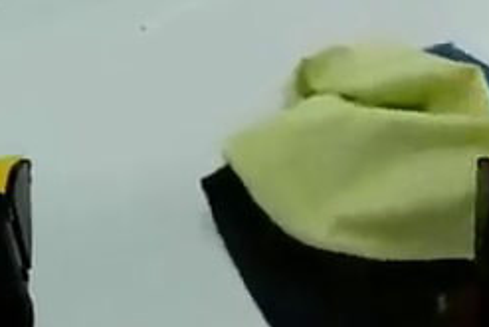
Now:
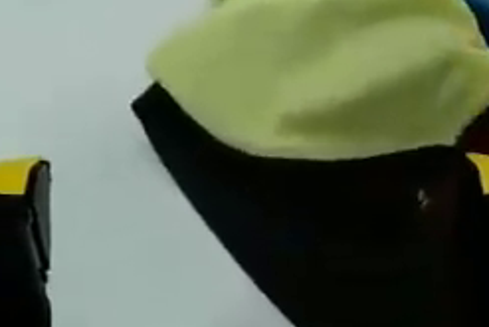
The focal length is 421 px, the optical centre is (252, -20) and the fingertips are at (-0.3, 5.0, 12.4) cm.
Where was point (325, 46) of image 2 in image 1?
[384, 162]
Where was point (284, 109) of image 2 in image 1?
[340, 212]
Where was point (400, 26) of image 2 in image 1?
[452, 155]
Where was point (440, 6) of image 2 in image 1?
out of view
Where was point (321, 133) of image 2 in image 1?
[370, 236]
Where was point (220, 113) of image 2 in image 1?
[284, 205]
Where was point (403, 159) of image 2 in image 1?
[436, 265]
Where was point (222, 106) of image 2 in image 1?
[287, 198]
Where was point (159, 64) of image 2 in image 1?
[233, 149]
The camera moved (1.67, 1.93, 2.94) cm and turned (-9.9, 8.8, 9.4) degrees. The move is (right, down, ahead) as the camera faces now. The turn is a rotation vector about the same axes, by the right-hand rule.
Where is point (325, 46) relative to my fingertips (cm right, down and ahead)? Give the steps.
Match in image 1: (384, 162)
Lens distortion: too large to triangulate
Estimated depth ~ 19.7 cm
Right of the camera = (x - centre x) * depth / focal length = (325 - 252) * 19.7 / 421 = 3.4 cm
Down from the camera = (y - centre y) * depth / focal length = (46 - (-20)) * 19.7 / 421 = 3.1 cm
Offset = (right, down, depth) - fingertips = (3.4, 3.1, 19.7) - (-0.3, 5.0, 12.4) = (3.7, -1.9, 7.3) cm
Between the fingers? no
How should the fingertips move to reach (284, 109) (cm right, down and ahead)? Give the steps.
Match in image 1: (340, 212)
Lens distortion: too large to triangulate
Estimated depth ~ 19.0 cm
Right of the camera ~ 1.5 cm
Down from the camera ~ 6.1 cm
Offset = (right, down, depth) - fingertips = (1.5, 6.1, 19.0) - (-0.3, 5.0, 12.4) = (1.8, 1.1, 6.6) cm
Between the fingers? no
